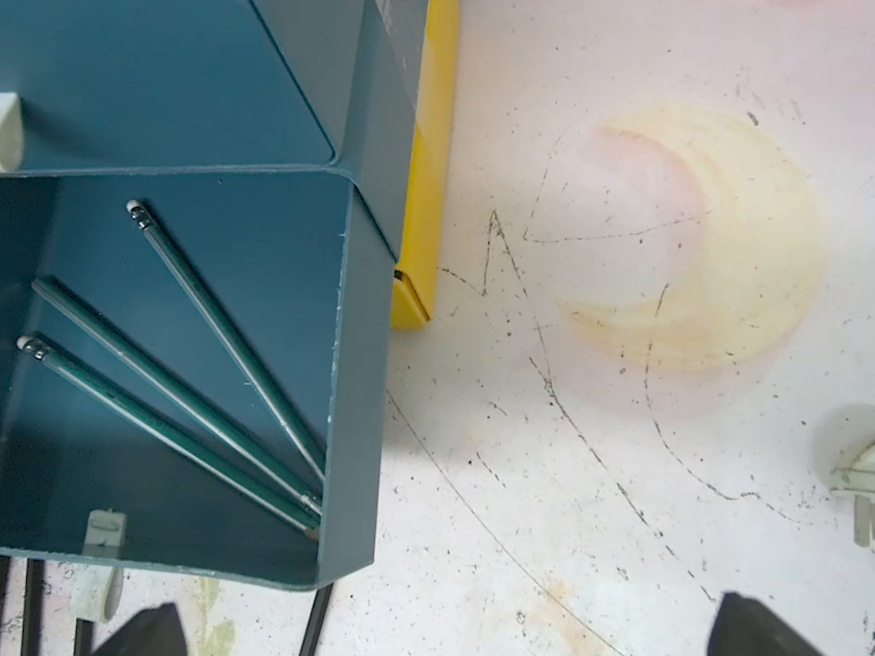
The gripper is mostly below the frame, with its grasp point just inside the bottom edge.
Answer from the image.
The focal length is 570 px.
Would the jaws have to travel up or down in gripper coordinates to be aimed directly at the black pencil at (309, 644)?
Go down.
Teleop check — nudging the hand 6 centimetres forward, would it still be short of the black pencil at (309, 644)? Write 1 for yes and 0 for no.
1
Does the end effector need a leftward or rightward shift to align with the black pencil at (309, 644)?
From what I can see, left.
